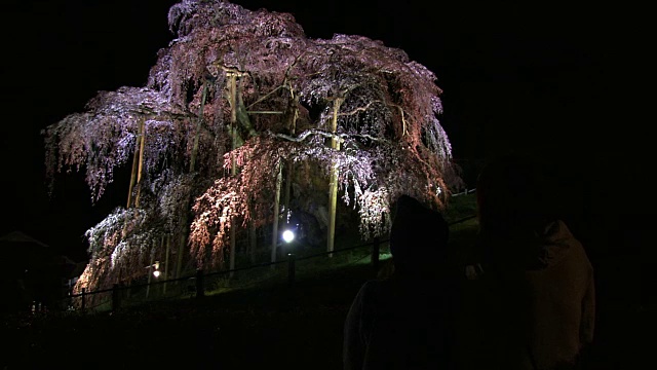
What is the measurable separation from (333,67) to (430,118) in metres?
2.80

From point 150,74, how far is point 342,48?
17.9ft

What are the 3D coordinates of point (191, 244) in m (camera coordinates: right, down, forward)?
(-3.34, 1.44, 11.23)

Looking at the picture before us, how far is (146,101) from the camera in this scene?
12.0 meters

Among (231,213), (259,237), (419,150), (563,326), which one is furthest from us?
(259,237)

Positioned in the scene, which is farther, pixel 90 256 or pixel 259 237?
pixel 259 237

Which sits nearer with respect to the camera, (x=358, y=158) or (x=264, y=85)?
(x=358, y=158)

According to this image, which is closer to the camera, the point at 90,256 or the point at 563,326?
the point at 563,326

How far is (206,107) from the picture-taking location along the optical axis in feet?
44.4

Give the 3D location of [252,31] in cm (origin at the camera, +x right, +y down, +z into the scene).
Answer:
(-195, -392, 1179)

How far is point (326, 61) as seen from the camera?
1167 centimetres

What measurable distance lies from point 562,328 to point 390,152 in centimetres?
962

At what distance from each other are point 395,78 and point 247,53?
153 inches

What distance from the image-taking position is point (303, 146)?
10.9 meters

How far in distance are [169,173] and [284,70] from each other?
172 inches

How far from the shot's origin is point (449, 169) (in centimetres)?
1382

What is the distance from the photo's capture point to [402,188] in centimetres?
1093

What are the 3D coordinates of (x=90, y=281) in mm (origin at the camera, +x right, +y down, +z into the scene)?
(-6012, 2428, 11672)

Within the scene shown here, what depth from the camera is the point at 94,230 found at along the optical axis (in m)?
11.7

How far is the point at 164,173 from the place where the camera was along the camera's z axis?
13117mm

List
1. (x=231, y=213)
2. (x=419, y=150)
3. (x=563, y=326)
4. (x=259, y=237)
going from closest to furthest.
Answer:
(x=563, y=326)
(x=231, y=213)
(x=419, y=150)
(x=259, y=237)

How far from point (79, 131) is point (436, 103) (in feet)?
29.2

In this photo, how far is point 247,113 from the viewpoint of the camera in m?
13.3
